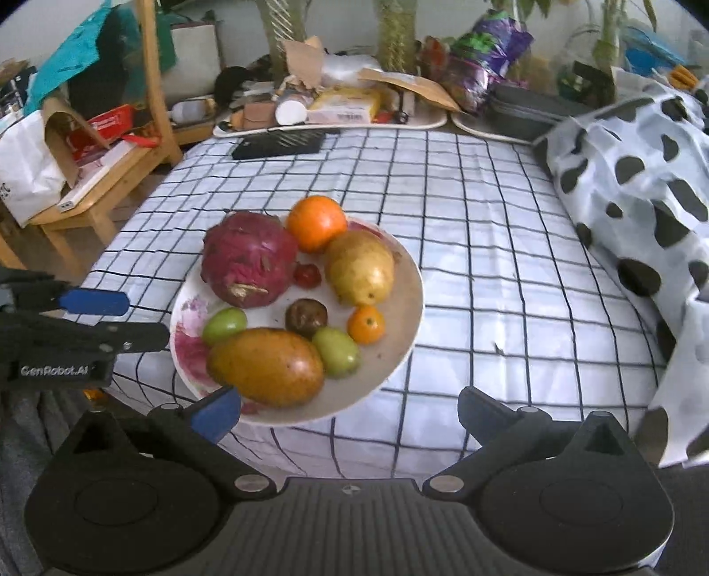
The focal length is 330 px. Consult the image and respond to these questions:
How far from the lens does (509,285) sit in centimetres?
27.3

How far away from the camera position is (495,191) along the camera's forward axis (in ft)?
1.177

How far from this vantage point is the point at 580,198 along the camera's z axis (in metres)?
0.307

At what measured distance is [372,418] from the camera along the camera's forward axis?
21.7 cm

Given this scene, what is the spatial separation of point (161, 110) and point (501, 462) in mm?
1077

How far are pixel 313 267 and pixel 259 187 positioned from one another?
19.8 centimetres

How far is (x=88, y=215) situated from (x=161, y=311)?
22.24 inches

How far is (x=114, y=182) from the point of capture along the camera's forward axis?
0.626m

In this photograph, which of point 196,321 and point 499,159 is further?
point 499,159

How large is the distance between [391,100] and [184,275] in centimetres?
44.9

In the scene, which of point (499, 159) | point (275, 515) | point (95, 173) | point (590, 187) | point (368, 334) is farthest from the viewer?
point (95, 173)

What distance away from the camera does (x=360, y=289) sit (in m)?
0.232

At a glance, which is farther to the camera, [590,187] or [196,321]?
[590,187]

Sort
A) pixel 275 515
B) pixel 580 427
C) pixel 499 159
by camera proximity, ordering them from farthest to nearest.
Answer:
pixel 499 159
pixel 580 427
pixel 275 515

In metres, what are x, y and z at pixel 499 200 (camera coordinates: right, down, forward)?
(0.175, -0.128, 0.348)

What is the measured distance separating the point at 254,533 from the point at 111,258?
1.464 ft

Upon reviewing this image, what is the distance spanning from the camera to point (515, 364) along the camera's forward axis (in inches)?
9.00

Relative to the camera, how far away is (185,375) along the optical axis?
0.692 ft

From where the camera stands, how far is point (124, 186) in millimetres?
675

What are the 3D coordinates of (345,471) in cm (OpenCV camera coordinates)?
(-0.4, 12.2, 22.7)

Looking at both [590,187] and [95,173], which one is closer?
[590,187]

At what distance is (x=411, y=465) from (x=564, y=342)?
15.8 cm

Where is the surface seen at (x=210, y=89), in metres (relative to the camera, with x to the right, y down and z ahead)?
(-0.468, -0.727, 0.853)
